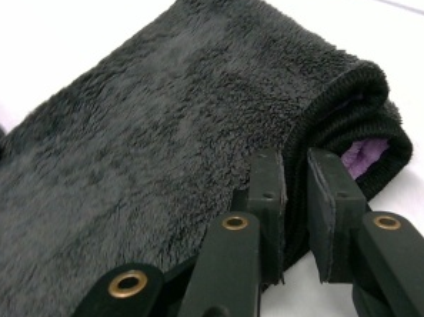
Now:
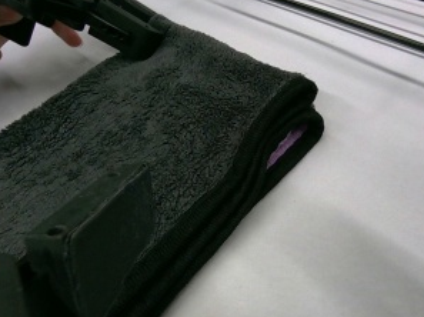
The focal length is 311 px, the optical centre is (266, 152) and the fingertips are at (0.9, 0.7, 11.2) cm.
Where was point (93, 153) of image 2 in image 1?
[118, 154]
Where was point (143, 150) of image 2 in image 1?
[171, 159]
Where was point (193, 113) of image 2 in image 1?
[236, 116]
